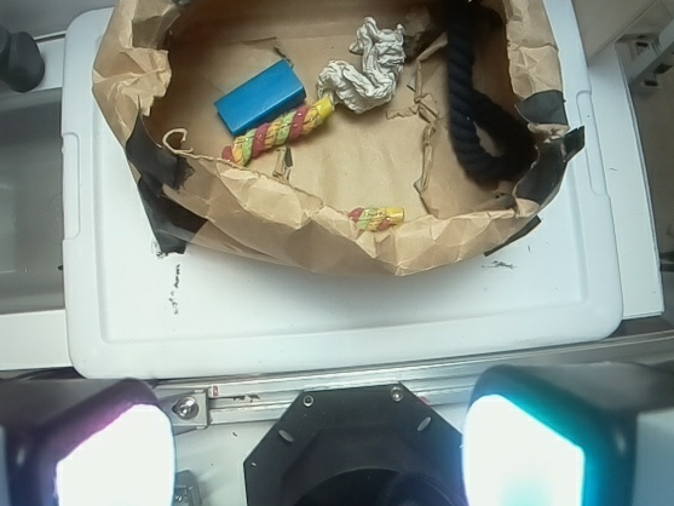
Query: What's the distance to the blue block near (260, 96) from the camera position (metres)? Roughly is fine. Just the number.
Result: 0.28
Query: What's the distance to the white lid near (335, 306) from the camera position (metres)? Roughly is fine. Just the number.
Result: 0.29
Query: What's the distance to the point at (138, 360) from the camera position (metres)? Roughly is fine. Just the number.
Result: 0.28
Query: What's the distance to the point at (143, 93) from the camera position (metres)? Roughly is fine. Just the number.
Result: 0.19
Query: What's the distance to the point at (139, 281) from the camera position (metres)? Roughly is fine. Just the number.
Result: 0.28
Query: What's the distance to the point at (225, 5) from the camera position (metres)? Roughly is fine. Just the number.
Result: 0.28
